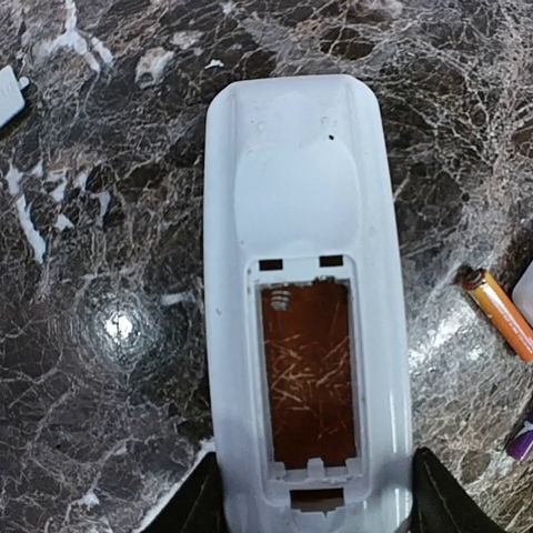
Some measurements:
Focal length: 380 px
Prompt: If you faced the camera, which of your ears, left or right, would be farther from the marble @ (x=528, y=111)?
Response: right

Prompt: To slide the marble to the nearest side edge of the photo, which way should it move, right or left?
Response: right

